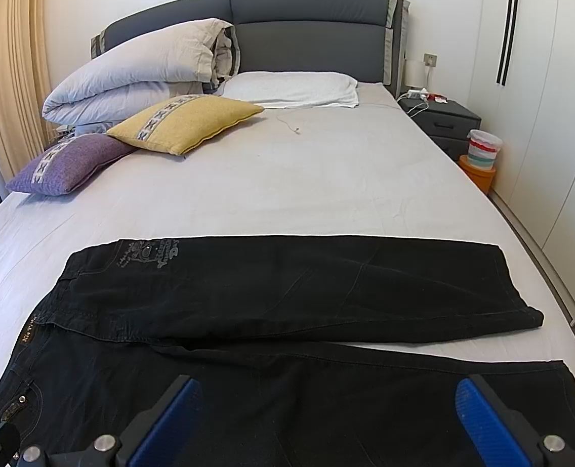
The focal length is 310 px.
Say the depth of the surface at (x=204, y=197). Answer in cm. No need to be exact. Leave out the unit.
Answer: 64
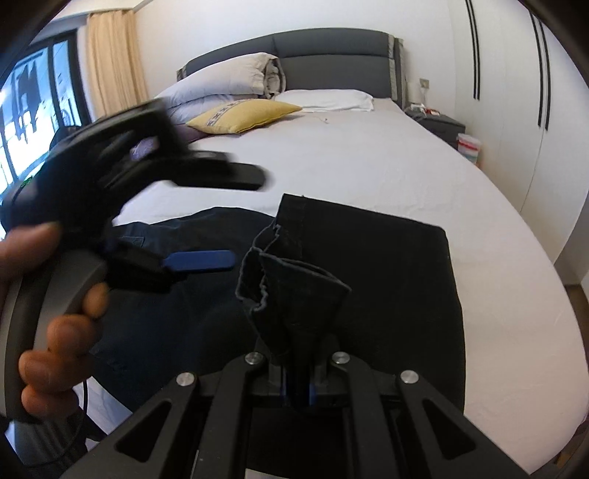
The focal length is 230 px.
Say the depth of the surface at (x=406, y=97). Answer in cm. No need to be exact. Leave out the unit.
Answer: 130
